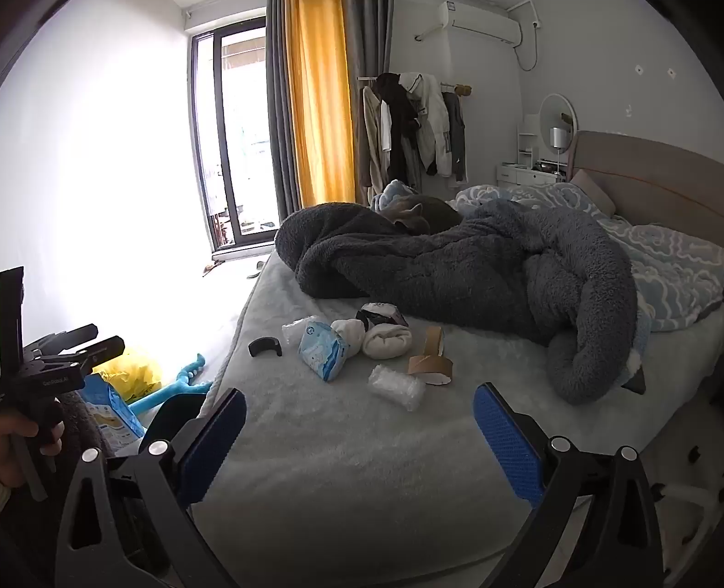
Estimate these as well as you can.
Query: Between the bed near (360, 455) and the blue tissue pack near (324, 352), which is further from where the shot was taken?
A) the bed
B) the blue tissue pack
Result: B
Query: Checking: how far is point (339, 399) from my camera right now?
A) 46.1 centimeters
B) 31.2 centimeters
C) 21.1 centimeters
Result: B
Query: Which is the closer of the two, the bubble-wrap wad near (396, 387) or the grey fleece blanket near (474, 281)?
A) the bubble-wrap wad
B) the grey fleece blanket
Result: A
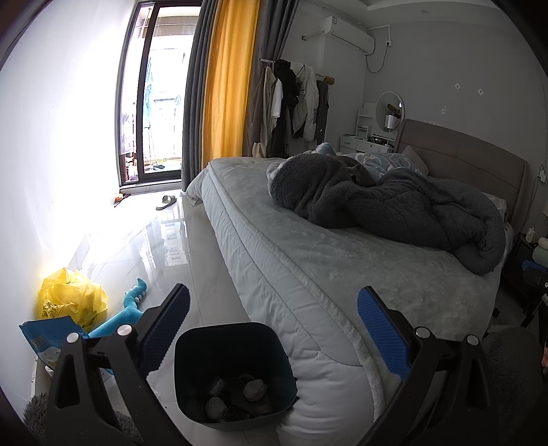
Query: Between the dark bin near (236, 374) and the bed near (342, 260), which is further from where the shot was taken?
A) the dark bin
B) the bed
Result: A
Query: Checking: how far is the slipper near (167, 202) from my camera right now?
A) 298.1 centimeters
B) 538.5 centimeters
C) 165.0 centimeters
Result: C
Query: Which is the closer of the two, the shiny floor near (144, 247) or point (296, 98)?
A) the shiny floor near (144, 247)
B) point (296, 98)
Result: A
